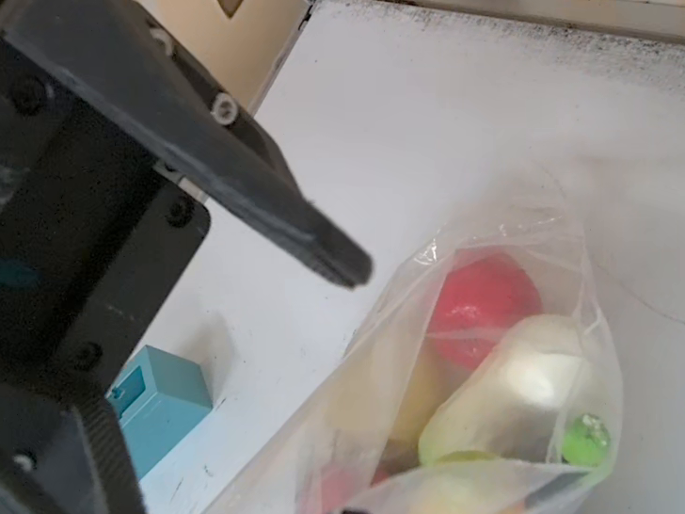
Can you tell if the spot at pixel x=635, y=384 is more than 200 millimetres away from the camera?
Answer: Yes.
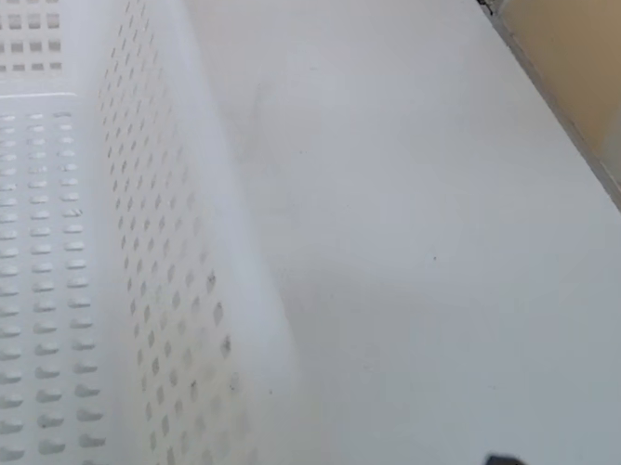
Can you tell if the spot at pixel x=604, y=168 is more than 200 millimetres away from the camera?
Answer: Yes.
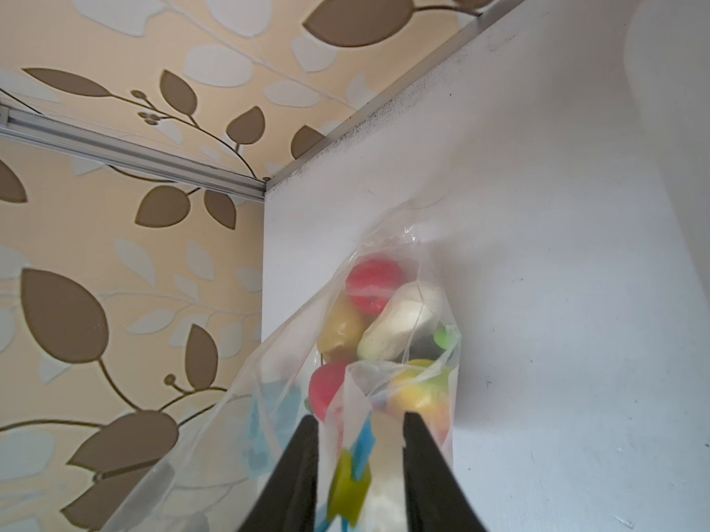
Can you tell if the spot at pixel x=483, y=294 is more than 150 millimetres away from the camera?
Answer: Yes.
